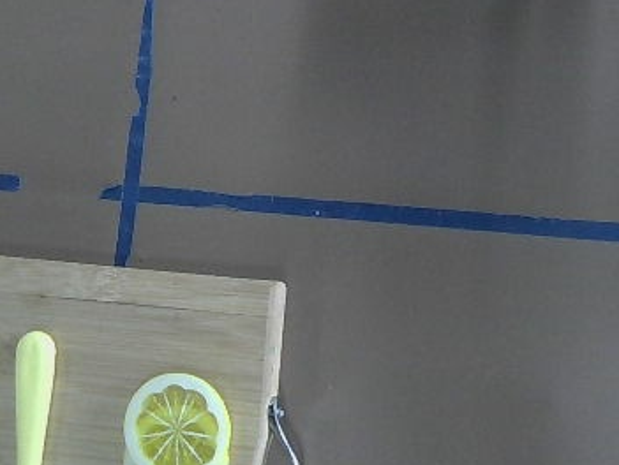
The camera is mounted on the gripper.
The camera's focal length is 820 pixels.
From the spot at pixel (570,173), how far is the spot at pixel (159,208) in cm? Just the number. 23.1
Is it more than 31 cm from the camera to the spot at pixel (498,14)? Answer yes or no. yes
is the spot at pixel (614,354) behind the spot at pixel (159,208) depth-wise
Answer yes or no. no
